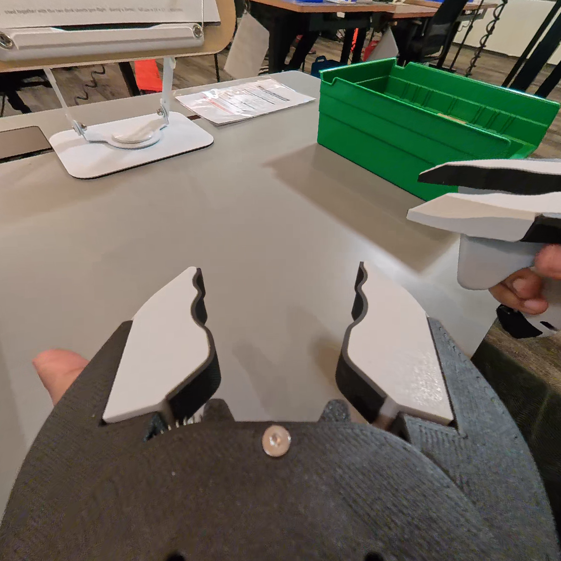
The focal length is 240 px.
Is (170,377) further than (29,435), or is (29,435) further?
(29,435)

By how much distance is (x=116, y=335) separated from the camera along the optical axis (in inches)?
3.18

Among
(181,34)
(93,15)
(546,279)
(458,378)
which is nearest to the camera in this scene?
(458,378)

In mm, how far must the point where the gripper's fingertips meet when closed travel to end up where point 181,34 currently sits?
334

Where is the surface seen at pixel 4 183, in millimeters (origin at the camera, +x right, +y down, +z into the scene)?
(-366, -128, 312)

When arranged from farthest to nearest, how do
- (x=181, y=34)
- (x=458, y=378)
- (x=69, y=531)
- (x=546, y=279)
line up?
1. (x=181, y=34)
2. (x=546, y=279)
3. (x=458, y=378)
4. (x=69, y=531)

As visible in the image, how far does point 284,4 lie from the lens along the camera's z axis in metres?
1.681

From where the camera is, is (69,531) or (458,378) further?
(458,378)

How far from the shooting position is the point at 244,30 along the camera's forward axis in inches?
79.00

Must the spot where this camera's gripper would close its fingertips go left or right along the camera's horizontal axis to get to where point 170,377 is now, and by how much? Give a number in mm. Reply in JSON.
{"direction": "left", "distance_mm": 30}

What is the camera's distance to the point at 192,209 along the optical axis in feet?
1.003

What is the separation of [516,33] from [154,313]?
7.352m

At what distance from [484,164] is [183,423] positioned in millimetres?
238

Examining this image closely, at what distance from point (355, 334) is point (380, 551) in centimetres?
5.0

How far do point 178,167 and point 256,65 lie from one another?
2595 mm

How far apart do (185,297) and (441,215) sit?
14.4cm

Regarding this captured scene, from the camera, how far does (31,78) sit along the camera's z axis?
1465 millimetres

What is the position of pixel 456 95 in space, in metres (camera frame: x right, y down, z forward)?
(0.305, -0.320, 0.408)

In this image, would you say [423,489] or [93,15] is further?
[93,15]

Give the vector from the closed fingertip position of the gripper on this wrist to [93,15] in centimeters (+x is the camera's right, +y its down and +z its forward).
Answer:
(-19.0, -26.1, 9.7)

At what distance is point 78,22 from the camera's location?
0.777 ft

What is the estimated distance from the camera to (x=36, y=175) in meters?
0.327

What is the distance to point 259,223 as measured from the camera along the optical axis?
299 millimetres

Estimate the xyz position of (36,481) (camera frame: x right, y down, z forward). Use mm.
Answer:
(-49, 41, 48)

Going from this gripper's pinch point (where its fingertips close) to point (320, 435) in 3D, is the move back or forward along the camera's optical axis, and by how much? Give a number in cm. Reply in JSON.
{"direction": "back", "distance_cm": 9.4}

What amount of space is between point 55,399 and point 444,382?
0.146 m

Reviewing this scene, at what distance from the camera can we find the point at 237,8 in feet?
9.448
